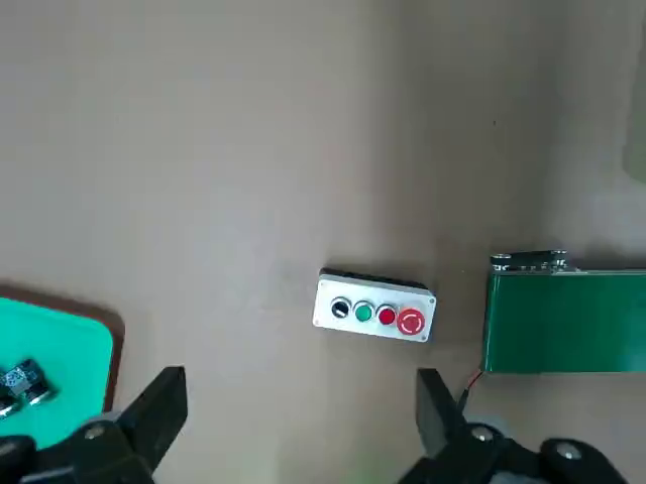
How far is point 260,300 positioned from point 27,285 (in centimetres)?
37.8

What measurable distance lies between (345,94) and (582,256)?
1.468 feet

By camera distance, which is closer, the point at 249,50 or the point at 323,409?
the point at 249,50

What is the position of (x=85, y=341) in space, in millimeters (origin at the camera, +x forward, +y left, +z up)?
(636, 392, -154)

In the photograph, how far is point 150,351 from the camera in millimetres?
648

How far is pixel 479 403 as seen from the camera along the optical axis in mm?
664

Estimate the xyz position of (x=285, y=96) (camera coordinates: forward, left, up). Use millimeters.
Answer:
(568, 57, 220)

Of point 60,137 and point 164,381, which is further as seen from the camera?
point 60,137

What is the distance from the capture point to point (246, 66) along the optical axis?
1.836 feet

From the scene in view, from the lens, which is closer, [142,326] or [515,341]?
[515,341]

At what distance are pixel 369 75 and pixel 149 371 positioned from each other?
1.932ft

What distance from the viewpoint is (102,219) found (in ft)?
1.98

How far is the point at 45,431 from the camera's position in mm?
670

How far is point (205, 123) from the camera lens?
0.58 metres

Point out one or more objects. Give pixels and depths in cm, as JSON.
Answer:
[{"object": "control box", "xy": [375, 308], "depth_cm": 55.6}]

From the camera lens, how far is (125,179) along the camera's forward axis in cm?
59.3

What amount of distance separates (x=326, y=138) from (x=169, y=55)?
10.00 inches

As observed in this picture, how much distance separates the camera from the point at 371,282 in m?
0.57
